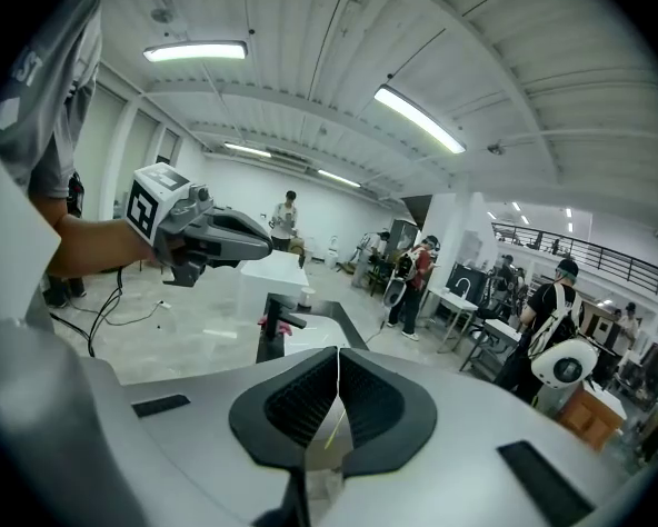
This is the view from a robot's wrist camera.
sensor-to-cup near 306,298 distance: 94 cm
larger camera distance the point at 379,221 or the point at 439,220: The point at 379,221
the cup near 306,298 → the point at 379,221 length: 545 cm
